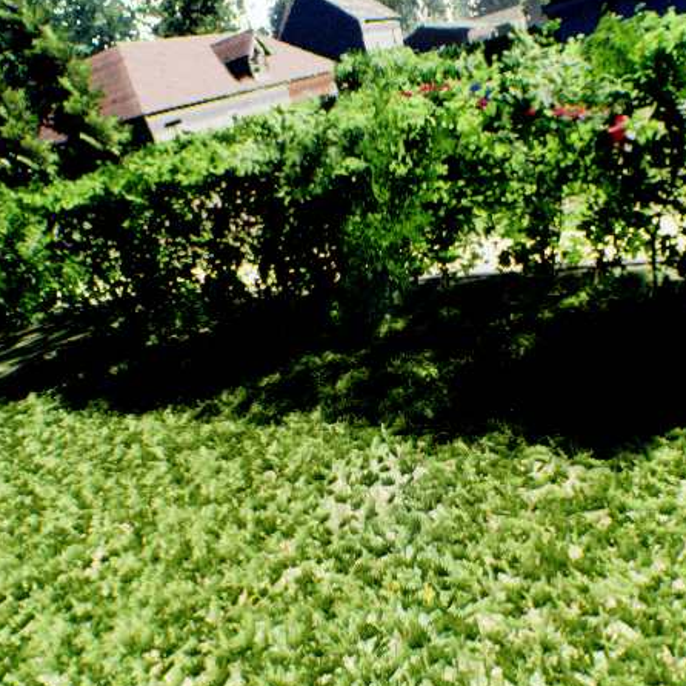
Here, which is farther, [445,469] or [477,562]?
[445,469]

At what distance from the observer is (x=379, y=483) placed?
9.19 ft

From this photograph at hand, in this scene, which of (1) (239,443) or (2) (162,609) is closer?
(2) (162,609)

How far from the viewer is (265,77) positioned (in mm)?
40299

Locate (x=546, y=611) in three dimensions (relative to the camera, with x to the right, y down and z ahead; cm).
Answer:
(81, 107, 179)

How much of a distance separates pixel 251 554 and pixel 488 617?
1268 mm

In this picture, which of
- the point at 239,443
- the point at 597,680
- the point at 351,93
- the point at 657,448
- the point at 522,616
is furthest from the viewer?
the point at 351,93

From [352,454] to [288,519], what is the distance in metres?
0.56

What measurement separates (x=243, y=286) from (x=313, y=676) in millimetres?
3682

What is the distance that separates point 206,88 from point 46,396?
1399 inches

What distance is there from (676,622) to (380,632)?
1.11 m

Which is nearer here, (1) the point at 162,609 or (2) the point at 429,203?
(1) the point at 162,609

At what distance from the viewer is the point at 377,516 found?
2491 millimetres

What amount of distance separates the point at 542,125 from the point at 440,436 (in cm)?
198

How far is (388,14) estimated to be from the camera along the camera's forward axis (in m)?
58.3

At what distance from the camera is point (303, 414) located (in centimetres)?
360

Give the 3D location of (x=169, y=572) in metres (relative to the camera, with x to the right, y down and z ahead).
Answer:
(-0.89, 1.21, 2.56)

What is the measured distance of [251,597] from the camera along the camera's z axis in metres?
2.36

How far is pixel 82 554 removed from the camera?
302cm

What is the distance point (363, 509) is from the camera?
8.42ft

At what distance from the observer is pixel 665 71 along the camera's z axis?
271cm

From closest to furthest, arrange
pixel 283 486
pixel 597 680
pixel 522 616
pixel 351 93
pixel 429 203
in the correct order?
1. pixel 597 680
2. pixel 522 616
3. pixel 283 486
4. pixel 429 203
5. pixel 351 93

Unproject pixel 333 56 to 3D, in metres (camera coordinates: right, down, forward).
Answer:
(-0.67, -29.87, 55.14)
